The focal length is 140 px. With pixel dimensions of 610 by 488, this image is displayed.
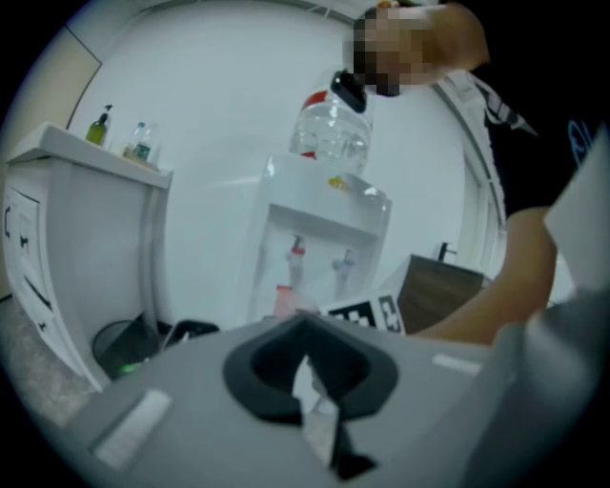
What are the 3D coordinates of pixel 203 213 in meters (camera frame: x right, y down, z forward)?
(-0.406, -0.119, 0.490)

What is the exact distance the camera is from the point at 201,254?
50.2cm

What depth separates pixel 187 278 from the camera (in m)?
0.488

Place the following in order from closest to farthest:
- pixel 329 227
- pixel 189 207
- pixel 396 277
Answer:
1. pixel 329 227
2. pixel 189 207
3. pixel 396 277

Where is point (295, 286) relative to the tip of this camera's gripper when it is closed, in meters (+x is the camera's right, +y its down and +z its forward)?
(-0.031, 0.041, 0.194)

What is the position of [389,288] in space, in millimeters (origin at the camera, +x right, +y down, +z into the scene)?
(539, 295, 841)

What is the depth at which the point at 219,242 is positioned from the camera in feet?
1.711

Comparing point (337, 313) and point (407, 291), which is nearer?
point (337, 313)

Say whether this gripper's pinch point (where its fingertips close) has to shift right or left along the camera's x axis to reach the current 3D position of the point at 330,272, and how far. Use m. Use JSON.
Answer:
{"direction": "right", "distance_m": 0.045}

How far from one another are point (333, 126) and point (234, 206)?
1.445 ft

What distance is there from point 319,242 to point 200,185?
53.2 cm

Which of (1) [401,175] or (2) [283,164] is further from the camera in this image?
(1) [401,175]

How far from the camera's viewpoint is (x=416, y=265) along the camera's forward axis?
0.825 meters

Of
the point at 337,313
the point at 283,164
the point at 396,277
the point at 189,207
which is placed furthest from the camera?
the point at 396,277

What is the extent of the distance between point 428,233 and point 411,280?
1.275ft

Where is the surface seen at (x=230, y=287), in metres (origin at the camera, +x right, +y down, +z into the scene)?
(-0.320, 0.185, 0.546)

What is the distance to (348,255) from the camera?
0.316 meters

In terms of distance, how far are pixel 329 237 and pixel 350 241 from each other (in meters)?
0.050

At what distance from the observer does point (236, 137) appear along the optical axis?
19.13 inches

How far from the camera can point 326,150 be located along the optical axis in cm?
30.8

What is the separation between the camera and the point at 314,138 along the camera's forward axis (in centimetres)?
30.7

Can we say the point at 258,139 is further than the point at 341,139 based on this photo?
Yes

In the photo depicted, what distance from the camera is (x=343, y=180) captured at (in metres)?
0.262

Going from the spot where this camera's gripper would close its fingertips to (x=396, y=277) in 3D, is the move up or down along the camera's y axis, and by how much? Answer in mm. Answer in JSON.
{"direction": "down", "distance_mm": 175}

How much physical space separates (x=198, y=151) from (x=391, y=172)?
971 mm

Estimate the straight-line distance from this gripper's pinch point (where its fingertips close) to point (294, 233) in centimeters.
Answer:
18.9

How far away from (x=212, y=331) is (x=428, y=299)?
120.9cm
